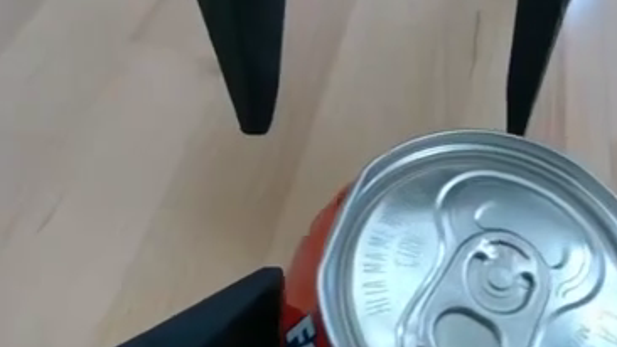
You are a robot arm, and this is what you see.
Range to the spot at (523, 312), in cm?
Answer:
7.2
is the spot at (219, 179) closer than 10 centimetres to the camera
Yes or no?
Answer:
No
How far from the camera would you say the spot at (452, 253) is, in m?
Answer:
0.079
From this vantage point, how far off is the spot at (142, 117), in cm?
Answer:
24.8
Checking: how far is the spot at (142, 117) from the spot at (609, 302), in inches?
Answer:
8.4
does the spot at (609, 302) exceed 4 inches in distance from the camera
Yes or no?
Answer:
No
